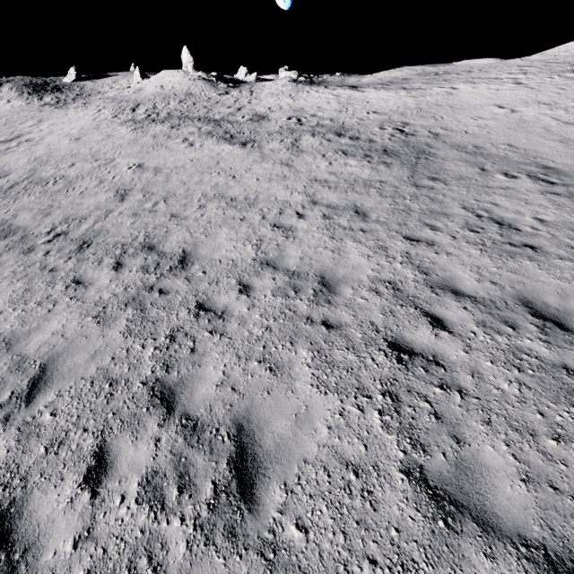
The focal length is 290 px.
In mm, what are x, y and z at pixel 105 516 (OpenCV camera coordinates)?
(-2121, 2676, 3352)

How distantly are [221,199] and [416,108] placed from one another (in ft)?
57.9

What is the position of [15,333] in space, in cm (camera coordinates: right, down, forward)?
(-588, 100, 622)

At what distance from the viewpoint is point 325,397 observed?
14.2 ft

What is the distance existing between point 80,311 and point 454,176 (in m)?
13.3

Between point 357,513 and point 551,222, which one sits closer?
point 357,513

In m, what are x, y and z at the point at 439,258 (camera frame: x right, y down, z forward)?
(3.79, -0.70, 7.12)

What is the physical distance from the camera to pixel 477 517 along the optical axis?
304 centimetres

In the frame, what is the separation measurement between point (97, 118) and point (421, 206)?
115 feet

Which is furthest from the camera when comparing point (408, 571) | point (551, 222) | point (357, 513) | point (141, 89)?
point (141, 89)

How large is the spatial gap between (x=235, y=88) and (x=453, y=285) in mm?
42511

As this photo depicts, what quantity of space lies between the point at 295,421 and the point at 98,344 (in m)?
4.24

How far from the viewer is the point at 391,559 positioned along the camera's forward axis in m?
2.83

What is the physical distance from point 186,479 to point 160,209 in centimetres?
1021

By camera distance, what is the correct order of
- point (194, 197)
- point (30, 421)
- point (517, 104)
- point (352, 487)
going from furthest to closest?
1. point (517, 104)
2. point (194, 197)
3. point (30, 421)
4. point (352, 487)

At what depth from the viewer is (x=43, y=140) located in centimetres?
2452

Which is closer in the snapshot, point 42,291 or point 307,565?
point 307,565

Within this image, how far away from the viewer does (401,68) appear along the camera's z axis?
136 feet

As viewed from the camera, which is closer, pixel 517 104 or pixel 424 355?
pixel 424 355

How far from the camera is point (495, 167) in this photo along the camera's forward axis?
38.5 feet

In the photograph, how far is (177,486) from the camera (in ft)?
11.6

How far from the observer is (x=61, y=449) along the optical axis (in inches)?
159

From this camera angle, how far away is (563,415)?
3807 mm
